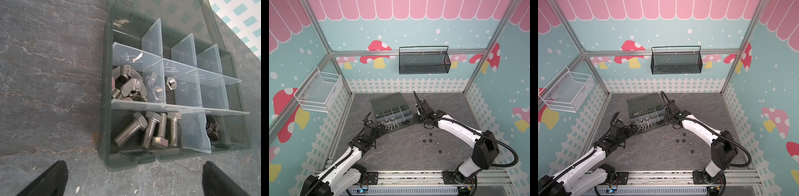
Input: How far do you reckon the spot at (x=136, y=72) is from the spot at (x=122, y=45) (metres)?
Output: 0.058
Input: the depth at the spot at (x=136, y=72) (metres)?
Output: 0.216
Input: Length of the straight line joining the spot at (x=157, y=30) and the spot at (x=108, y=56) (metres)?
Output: 0.092
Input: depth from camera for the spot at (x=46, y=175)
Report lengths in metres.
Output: 0.083
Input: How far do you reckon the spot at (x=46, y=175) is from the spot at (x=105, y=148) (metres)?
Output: 0.067
